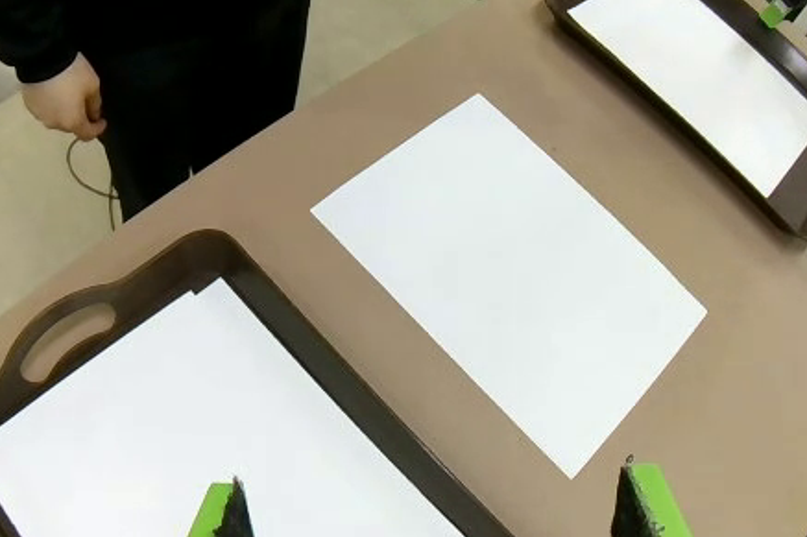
What would the paper at x=556, y=310 measure tip to tip?
about 0.297 metres

Depth-wise, the tray at x=802, y=203 or the paper at x=556, y=310: which comes first?
the paper

Give the 3D distance separating the paper at x=556, y=310 and the tray at x=802, y=203.
about 0.348 metres

